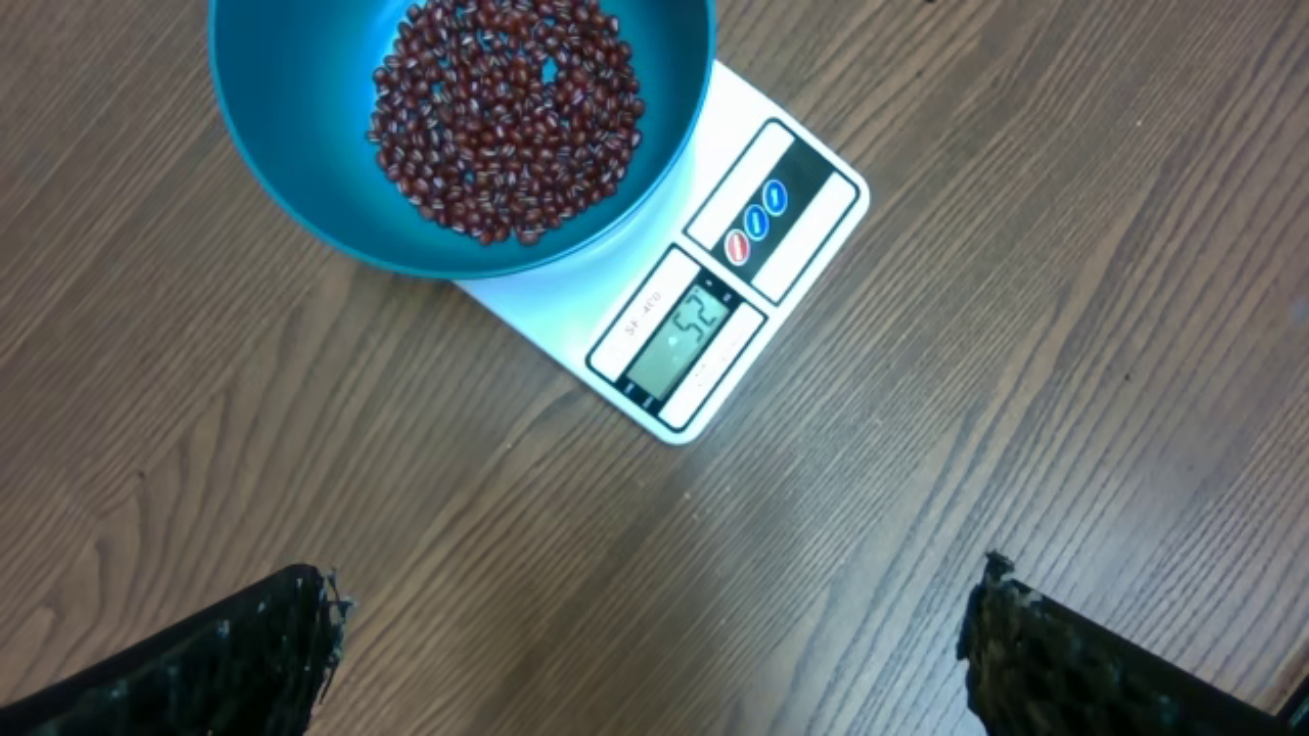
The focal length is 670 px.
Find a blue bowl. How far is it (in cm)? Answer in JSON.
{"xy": [297, 50], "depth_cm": 25.2}
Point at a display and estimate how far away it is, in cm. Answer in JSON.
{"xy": [698, 317], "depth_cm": 30.0}
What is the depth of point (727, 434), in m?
0.316
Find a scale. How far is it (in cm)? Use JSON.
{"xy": [657, 313], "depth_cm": 29.8}
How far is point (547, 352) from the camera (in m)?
0.297
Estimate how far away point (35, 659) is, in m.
0.309
